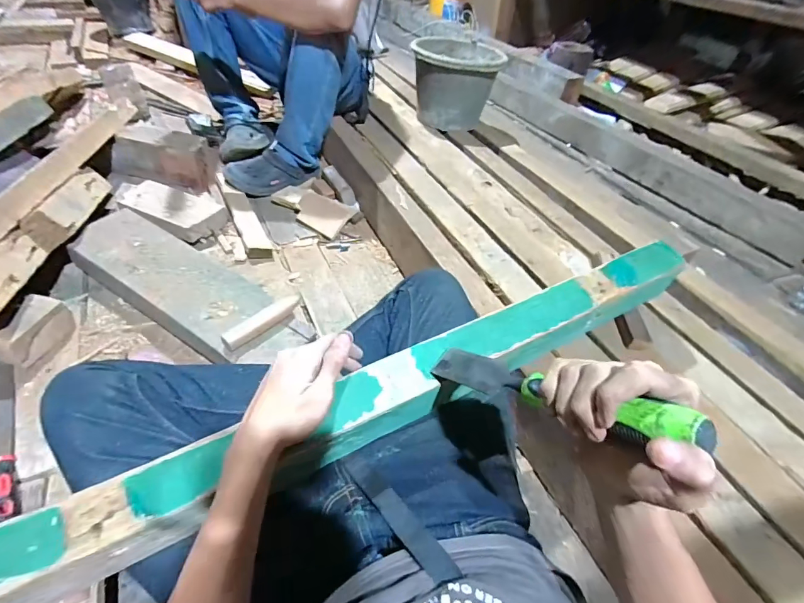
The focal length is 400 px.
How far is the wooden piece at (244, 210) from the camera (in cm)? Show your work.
Edge pixels: (221, 173), (258, 259)
Physical size ≈ 24.2 cm
Size in the image = sqrt((258 - 221)^2 + (259 - 173)^2) = 94 px
Distance from the camera = focal length * physical size / size in the image = 400 * 24.2 / 94 = 103.0 cm
